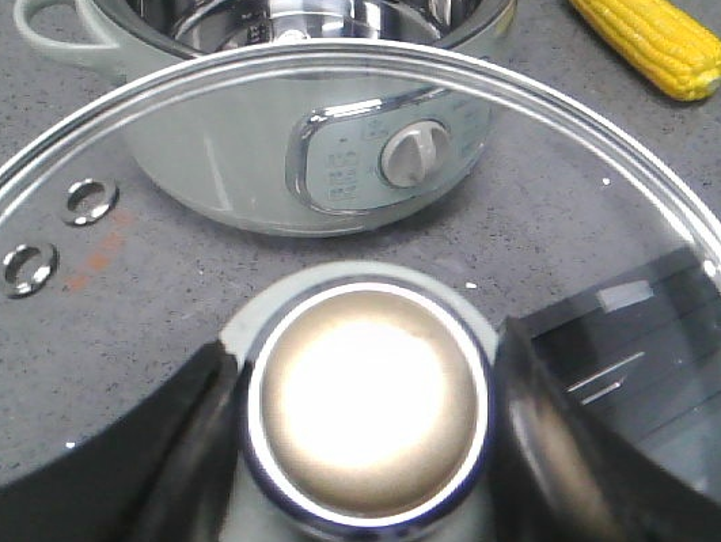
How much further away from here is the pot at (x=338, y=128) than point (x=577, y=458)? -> My estimate is 22.9 cm.
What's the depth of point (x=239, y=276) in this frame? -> Estimated at 39.5 cm.
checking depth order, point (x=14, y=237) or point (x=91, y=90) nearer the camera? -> Point (x=14, y=237) is the nearer one.
